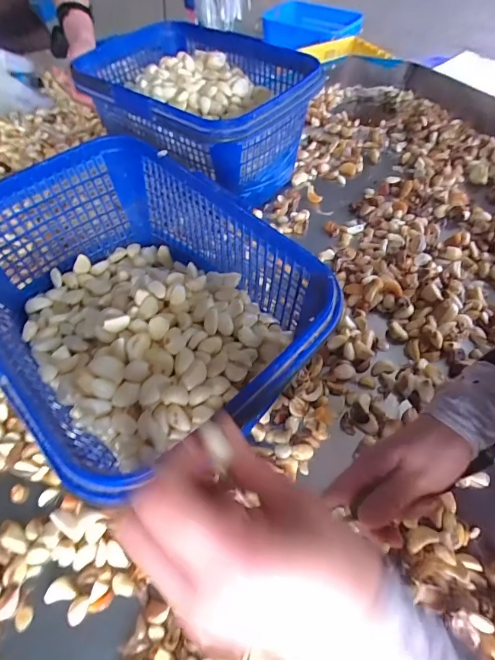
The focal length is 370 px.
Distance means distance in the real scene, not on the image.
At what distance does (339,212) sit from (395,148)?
237 mm

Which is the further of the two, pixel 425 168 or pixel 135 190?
pixel 425 168

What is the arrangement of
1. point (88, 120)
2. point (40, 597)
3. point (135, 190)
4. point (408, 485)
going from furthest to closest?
point (88, 120) > point (135, 190) > point (40, 597) > point (408, 485)

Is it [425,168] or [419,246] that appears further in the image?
[425,168]

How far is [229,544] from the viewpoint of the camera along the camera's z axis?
13.3 cm

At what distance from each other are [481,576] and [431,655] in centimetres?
24.9

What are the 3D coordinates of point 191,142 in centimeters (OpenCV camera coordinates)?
(-7.1, -23.9, 47.7)

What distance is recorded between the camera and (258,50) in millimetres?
563

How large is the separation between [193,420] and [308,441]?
0.145 meters

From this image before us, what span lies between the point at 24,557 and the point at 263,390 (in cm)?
28.9

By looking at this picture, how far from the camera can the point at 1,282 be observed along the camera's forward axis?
39.4cm

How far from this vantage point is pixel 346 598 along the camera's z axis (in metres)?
0.140

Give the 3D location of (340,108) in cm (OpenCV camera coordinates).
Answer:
(20.4, -48.4, 81.9)

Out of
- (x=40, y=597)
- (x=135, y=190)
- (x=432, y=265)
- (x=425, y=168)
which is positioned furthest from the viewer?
(x=425, y=168)

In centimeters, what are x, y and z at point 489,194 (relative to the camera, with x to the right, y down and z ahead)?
(39.7, -22.1, 61.3)

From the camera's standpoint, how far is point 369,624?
0.139 metres

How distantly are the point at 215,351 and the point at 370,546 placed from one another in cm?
21.9

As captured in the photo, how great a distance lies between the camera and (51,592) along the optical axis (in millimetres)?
328

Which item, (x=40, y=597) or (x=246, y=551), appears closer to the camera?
(x=246, y=551)

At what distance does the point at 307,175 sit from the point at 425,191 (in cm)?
19.7

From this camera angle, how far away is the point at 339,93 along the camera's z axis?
85.8 centimetres

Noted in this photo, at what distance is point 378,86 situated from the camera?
85.7 centimetres

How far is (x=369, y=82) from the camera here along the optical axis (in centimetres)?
85.3
